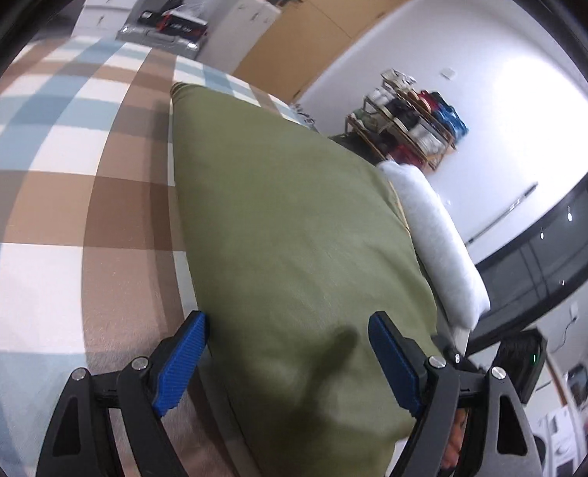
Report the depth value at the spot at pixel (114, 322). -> Depth: 9.3 cm.
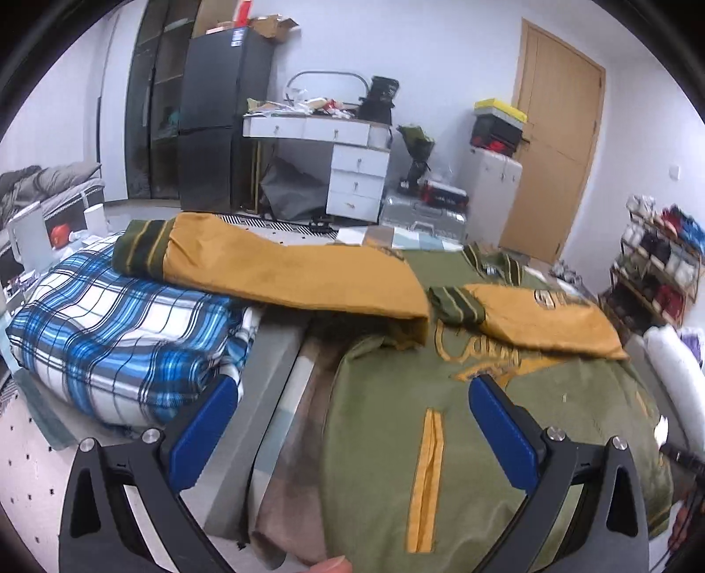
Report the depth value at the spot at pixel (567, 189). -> Depth: 159.8 cm.
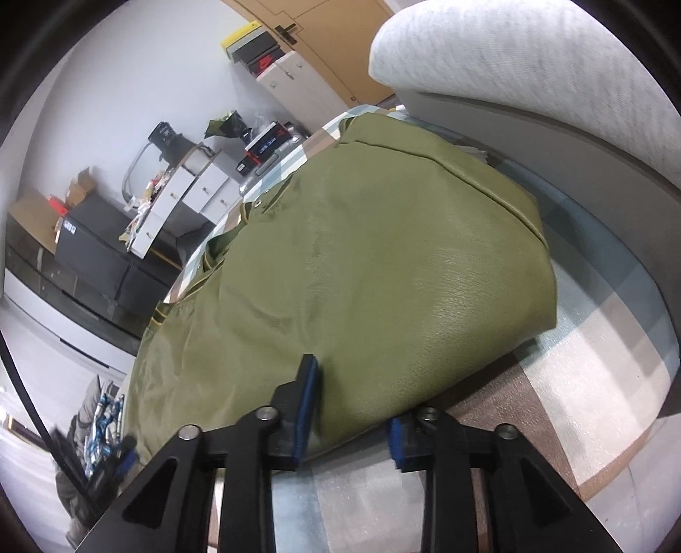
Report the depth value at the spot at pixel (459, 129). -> Depth: 19.4 cm.
